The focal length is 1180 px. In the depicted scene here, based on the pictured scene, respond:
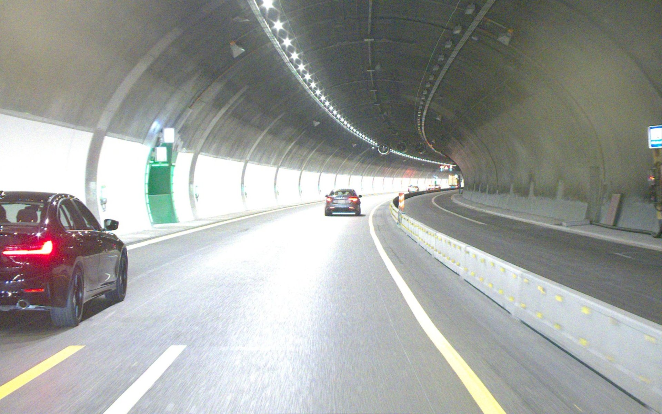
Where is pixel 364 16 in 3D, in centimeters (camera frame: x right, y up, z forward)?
(140, 719, 4601)

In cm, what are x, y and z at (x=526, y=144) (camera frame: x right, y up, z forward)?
(1112, 327, 6651)

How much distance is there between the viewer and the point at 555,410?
8.12 metres

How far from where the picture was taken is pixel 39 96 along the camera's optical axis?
84.7 ft

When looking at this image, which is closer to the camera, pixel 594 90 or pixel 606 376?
pixel 606 376

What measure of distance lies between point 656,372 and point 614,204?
1441 inches

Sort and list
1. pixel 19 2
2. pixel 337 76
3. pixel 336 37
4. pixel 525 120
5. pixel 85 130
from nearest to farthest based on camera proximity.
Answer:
pixel 19 2, pixel 85 130, pixel 336 37, pixel 525 120, pixel 337 76

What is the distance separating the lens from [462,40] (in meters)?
49.4

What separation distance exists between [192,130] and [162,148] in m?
4.92

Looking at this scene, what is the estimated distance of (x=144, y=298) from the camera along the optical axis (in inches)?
624

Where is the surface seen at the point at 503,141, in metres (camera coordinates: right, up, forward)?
(11.42, 3.99, 77.16)

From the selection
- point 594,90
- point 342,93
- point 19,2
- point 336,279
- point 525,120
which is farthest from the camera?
point 342,93

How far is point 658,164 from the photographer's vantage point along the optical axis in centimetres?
3715

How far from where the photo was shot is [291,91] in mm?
64340

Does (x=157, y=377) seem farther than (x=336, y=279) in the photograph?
No

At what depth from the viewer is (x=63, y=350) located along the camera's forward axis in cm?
1093

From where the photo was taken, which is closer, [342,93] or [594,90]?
[594,90]

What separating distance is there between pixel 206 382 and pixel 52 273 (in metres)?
2.48

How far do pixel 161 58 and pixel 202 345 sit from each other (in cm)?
2386

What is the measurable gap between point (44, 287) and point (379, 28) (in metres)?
38.2

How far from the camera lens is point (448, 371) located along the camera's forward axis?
9715mm

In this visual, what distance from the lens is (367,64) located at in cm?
6417

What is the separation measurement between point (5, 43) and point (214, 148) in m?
34.3
